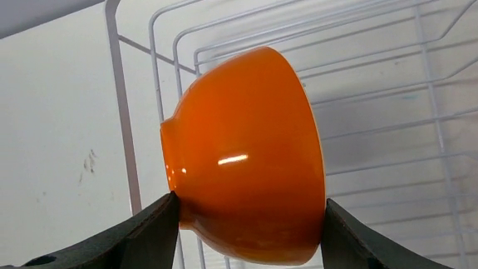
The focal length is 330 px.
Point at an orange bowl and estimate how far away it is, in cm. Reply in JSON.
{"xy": [243, 150], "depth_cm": 12.4}
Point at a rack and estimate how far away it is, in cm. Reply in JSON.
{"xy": [396, 100], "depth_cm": 27.6}
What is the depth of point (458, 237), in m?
0.262
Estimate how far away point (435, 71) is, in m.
0.269
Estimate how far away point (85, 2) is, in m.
0.356
